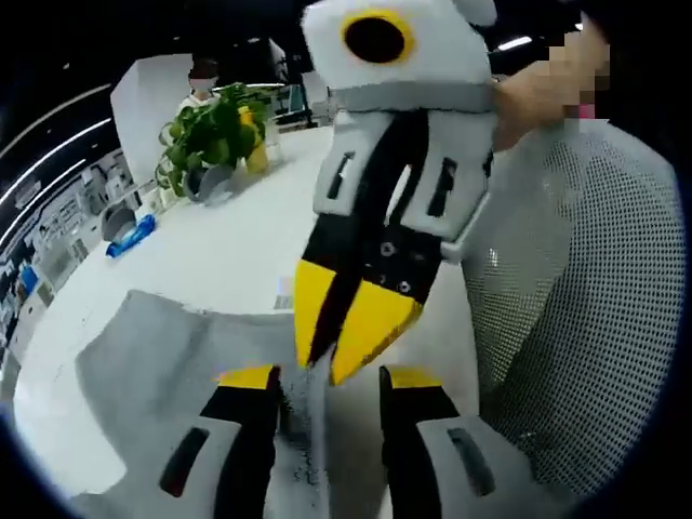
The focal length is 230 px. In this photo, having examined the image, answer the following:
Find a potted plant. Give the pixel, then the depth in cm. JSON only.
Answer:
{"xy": [211, 135], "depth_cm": 44.4}

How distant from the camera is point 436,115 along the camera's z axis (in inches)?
3.06

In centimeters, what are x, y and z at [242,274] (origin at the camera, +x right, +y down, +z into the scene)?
(-11.3, 1.3, 25.3)

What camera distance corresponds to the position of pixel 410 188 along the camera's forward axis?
0.280 ft

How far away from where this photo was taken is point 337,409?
0.423 feet

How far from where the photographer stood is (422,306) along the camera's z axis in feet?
0.256

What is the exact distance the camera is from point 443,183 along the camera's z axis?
0.078 m

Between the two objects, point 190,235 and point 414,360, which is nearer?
point 414,360

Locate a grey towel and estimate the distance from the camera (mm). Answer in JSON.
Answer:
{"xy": [162, 362], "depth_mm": 161}

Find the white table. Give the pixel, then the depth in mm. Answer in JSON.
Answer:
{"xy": [227, 249], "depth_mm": 303}

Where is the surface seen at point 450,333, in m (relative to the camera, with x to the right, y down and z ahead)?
(0.089, 0.056, 0.161)

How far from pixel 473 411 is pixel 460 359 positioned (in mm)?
43

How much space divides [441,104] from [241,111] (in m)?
0.619

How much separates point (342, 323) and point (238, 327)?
13.5 centimetres

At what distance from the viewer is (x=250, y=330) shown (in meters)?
0.187

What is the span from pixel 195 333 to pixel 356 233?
0.645 feet

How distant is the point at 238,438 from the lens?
47mm

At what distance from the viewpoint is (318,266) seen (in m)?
0.096

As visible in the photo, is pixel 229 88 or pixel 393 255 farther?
pixel 229 88
